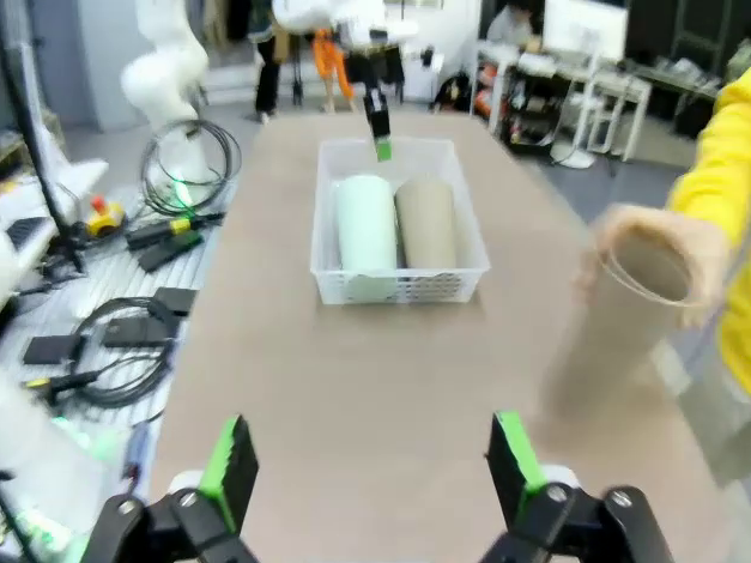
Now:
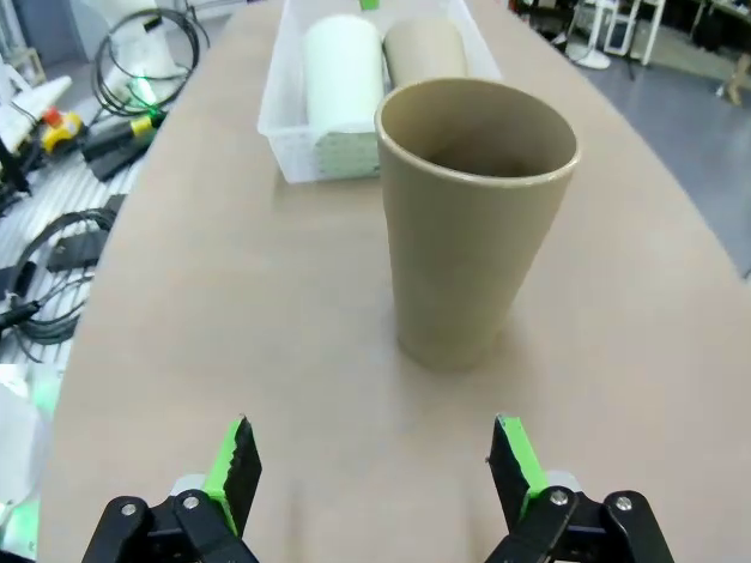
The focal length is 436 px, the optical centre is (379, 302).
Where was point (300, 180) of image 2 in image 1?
[333, 303]
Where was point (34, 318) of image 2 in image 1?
[90, 385]
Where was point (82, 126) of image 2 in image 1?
[124, 216]
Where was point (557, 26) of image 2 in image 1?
[545, 128]
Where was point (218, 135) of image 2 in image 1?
[265, 258]
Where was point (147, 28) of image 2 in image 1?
[188, 136]
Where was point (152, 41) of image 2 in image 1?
[190, 147]
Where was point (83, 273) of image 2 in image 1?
[137, 352]
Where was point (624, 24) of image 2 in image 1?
[607, 122]
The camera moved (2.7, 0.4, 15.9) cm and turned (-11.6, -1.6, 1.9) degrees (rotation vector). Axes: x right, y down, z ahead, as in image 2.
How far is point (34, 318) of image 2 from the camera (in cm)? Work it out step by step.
Same point in image 1: (90, 385)
Lens distortion: too large to triangulate
Depth ≈ 48.1 cm
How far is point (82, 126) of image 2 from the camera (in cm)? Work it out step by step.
Same point in image 1: (124, 216)
Lens distortion: too large to triangulate
Depth ≈ 73.8 cm
